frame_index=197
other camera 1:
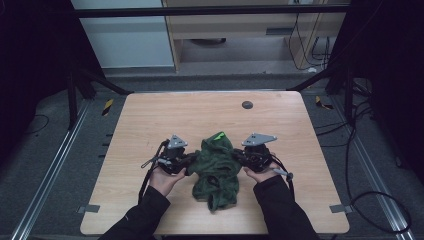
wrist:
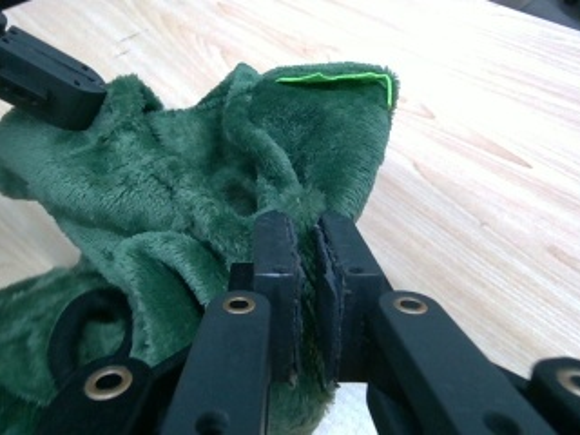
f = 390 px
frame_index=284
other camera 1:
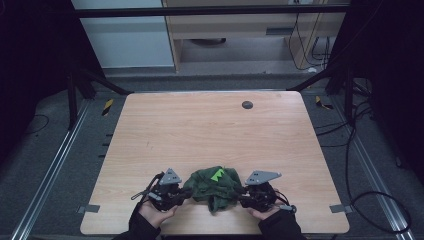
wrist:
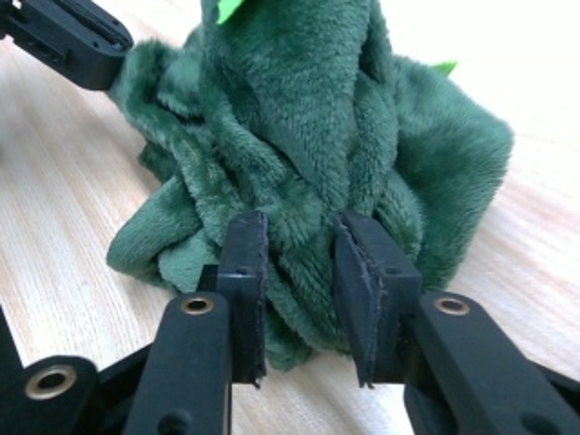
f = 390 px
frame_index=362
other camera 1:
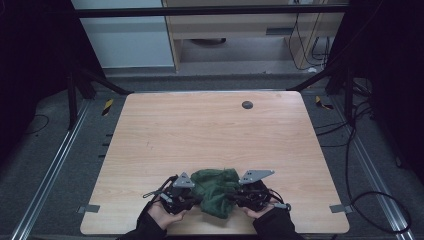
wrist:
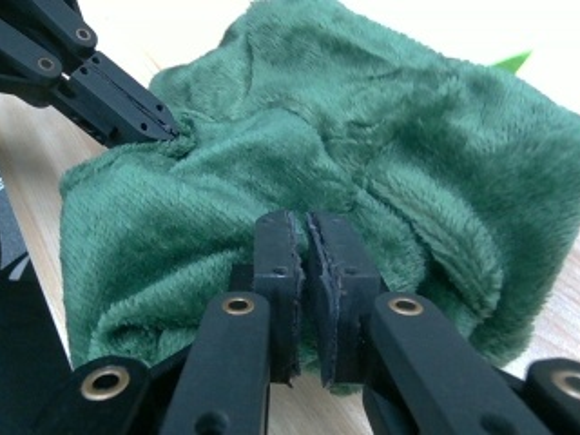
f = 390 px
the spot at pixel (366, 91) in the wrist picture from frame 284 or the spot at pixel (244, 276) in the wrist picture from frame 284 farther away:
the spot at pixel (366, 91) in the wrist picture from frame 284
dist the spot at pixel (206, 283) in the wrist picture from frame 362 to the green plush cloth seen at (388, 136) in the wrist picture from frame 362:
7.3cm
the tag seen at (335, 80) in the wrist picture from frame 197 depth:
13.3cm
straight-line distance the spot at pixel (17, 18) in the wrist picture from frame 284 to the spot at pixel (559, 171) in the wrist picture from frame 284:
22.8cm
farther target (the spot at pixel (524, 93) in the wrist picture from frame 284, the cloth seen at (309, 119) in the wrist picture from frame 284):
the spot at pixel (524, 93) in the wrist picture from frame 284
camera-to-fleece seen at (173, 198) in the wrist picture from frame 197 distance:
12.7cm
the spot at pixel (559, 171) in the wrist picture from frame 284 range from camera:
17.0cm
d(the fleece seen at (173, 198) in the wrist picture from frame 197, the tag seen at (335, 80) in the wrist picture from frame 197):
6.7cm
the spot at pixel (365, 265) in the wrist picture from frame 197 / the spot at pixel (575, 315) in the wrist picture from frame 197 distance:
18.1cm
